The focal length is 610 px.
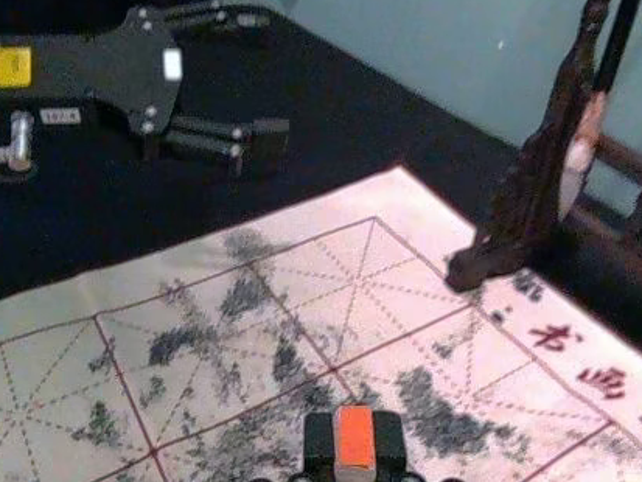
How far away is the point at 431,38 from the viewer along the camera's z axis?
1.796ft

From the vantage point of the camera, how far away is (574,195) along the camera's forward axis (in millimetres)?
321

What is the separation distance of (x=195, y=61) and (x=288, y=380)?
0.425 meters

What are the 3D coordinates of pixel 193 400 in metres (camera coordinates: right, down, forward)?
(-0.064, 0.080, 0.308)

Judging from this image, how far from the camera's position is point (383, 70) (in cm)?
61.8

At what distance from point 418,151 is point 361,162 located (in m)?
0.051

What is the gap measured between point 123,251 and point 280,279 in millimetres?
105

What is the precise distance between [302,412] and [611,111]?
0.982ft

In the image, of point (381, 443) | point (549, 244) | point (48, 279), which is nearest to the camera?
point (381, 443)

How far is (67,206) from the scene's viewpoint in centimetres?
43.0

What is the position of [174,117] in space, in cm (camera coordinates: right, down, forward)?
(-6.9, -5.9, 29.1)

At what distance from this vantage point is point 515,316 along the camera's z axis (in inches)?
13.94

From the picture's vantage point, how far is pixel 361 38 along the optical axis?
24.95 inches

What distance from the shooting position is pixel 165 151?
0.293 m

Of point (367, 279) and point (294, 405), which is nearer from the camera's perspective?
point (294, 405)

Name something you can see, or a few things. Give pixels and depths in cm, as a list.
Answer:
- block (353, 440): 14.6 cm

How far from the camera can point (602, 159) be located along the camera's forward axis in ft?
1.012

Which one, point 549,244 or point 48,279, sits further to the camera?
point 549,244
